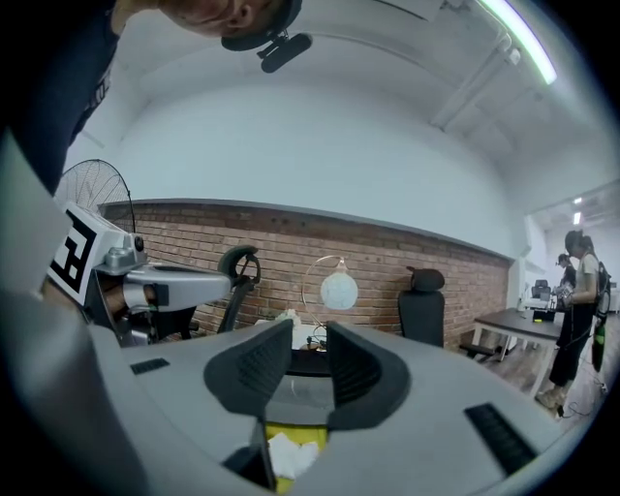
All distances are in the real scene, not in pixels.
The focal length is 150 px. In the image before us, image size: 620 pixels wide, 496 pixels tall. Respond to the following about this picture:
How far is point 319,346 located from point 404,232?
38.21 inches

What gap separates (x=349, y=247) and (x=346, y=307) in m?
0.531

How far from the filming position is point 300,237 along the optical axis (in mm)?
917

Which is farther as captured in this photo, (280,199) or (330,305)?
(280,199)

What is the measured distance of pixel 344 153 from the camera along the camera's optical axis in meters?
0.876

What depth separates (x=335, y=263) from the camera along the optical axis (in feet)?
3.013

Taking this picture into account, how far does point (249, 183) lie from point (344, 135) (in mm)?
761

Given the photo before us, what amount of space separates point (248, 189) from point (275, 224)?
0.270m

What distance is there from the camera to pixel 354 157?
0.880 metres

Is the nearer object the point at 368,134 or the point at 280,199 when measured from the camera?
the point at 280,199

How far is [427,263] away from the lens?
98.6cm

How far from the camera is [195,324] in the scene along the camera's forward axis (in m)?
0.701

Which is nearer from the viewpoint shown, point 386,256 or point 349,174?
point 349,174

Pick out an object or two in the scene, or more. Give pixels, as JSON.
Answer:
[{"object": "yellow box", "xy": [302, 433]}]

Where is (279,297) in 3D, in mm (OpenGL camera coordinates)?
(-195, -305, -861)

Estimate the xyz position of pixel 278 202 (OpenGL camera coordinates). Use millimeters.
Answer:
(-184, 254, -789)

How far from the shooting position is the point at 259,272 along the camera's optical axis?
0.616m

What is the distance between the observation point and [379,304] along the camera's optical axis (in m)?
0.911
